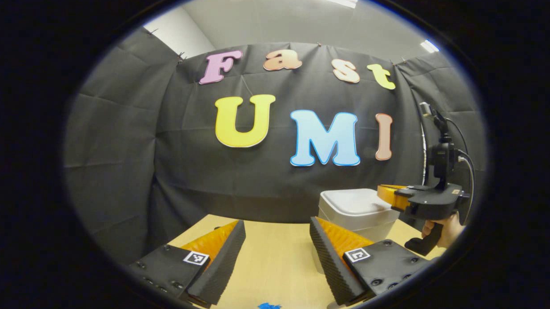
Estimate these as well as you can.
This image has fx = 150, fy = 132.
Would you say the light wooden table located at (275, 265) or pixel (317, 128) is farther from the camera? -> pixel (317, 128)
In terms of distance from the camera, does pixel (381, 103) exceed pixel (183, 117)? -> No
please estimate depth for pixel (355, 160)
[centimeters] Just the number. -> 63.2
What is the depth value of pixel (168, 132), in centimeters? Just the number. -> 71.4
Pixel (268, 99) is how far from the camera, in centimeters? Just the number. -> 68.2
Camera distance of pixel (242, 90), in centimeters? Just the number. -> 69.9
